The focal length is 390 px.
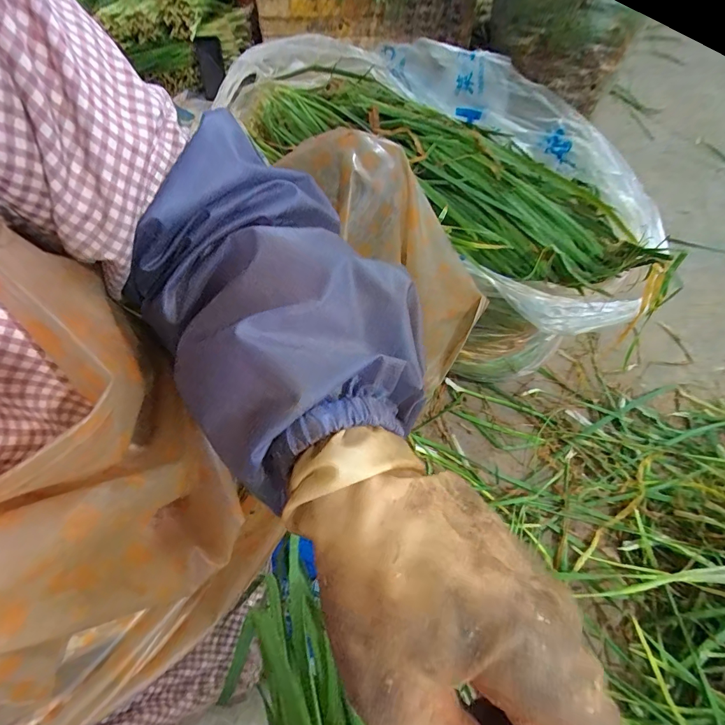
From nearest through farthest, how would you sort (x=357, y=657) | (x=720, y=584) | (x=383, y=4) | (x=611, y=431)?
(x=357, y=657) < (x=720, y=584) < (x=611, y=431) < (x=383, y=4)

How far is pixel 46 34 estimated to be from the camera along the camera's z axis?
5.73 inches

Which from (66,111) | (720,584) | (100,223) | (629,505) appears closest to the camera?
(66,111)

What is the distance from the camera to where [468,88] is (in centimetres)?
52.9

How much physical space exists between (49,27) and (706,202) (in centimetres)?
118.2

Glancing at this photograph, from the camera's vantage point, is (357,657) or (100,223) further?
(100,223)

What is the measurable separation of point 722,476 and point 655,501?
0.10 metres

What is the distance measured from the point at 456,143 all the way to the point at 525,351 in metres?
0.32

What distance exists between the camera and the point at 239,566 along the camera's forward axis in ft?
0.98

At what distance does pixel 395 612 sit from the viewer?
11.4cm

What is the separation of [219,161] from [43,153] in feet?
0.25

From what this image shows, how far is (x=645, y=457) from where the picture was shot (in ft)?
2.03

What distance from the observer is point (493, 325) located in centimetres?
49.9

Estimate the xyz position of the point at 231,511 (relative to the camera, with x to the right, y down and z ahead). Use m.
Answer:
(-0.094, 0.108, 0.281)

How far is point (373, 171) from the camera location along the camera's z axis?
30.1 centimetres

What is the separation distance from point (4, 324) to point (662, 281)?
0.52 metres

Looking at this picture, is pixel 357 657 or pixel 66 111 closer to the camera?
pixel 357 657

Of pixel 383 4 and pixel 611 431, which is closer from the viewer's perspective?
pixel 611 431

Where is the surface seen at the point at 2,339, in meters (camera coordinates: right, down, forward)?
(-0.149, -0.010, 0.161)

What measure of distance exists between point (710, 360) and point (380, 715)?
881 mm

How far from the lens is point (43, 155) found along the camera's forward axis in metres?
0.15

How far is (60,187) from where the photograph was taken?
0.529ft

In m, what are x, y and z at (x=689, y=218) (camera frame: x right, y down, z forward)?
(0.725, -0.320, 0.863)
